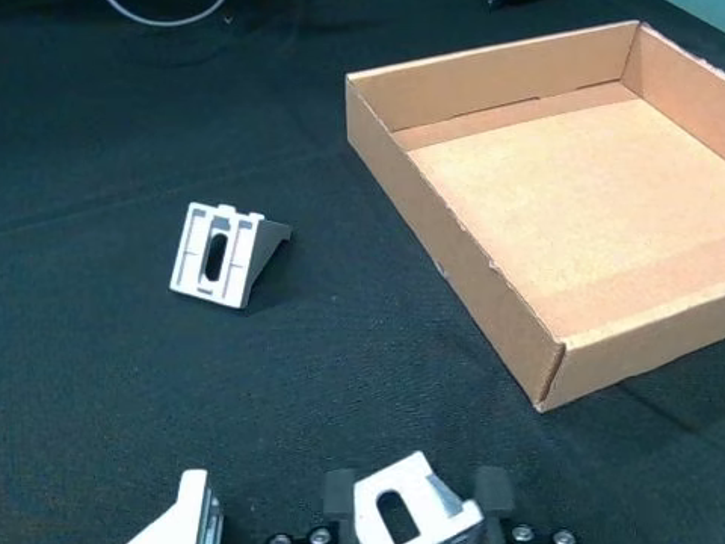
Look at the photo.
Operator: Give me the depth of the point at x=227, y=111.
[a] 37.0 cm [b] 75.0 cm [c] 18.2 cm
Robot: [a] 37.0 cm
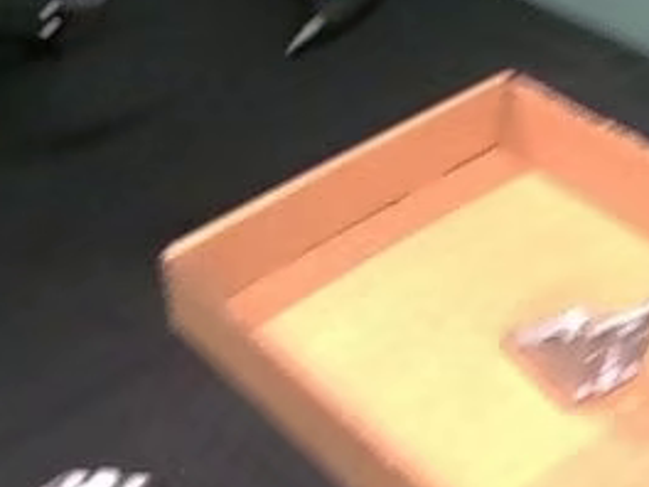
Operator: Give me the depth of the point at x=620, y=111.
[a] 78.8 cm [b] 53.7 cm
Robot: [b] 53.7 cm
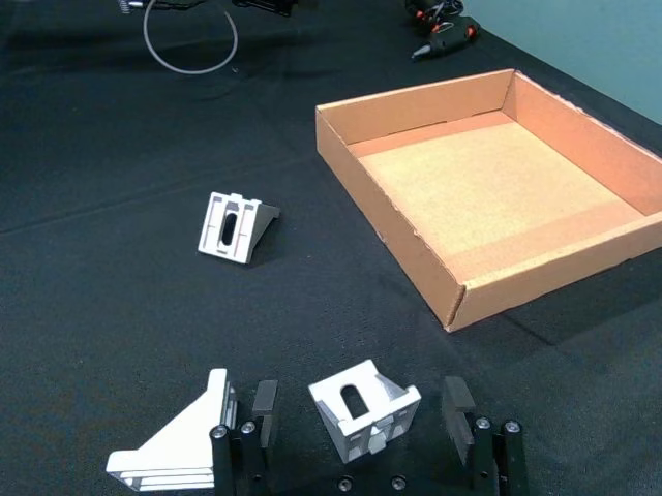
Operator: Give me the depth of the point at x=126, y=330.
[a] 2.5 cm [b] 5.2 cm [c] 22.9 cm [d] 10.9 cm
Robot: [c] 22.9 cm
